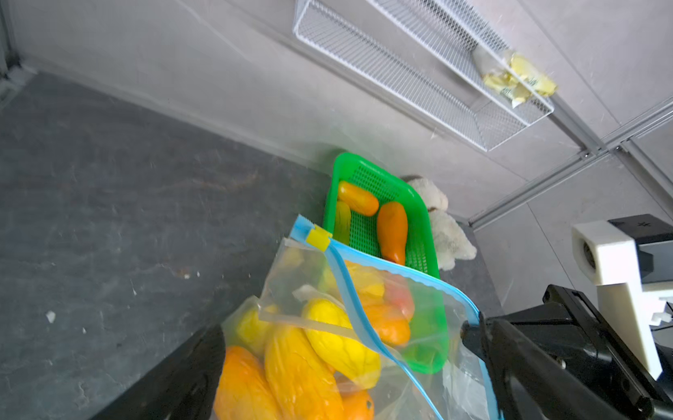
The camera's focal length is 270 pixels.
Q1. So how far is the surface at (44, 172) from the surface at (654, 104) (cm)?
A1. 120cm

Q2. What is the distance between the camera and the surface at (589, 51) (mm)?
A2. 482mm

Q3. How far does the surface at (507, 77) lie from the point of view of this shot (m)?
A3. 0.40m

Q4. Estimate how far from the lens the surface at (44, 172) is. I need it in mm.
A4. 381mm

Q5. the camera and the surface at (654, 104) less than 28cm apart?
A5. No

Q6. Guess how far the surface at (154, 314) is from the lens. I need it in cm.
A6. 37cm

